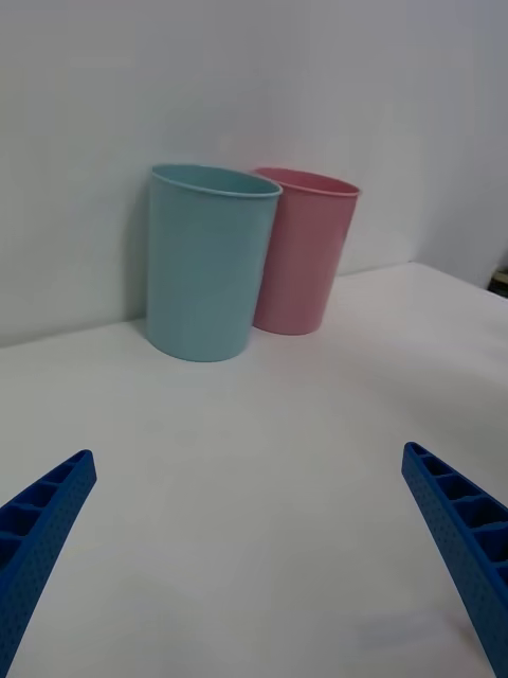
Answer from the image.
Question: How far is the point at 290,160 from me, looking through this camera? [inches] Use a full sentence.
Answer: The point at 290,160 lies at roughly 26.7in from the camera.

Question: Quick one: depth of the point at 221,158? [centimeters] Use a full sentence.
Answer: The range from the camera to the point at 221,158 is 59.4cm.

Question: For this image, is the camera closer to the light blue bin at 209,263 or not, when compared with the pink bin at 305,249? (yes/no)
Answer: yes

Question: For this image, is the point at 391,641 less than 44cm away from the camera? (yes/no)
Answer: yes

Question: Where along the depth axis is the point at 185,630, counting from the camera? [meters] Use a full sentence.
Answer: Relative to the camera, the point at 185,630 sits at a depth of 0.279m.

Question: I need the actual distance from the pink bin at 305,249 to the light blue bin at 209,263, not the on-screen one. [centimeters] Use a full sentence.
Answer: The light blue bin at 209,263 lies at a distance from the pink bin at 305,249 of about 16.7cm.

